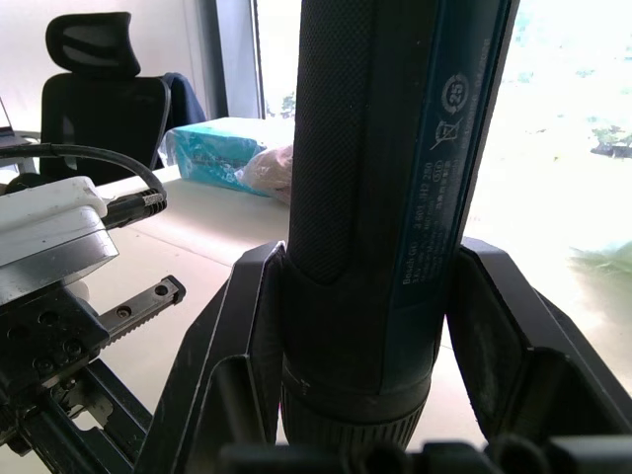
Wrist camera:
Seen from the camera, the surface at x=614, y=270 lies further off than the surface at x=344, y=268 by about 28.8 cm.
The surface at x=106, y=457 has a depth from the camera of 12.4 cm.
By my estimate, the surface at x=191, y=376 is 5.8 cm from the camera.
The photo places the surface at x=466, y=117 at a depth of 6.1 cm.
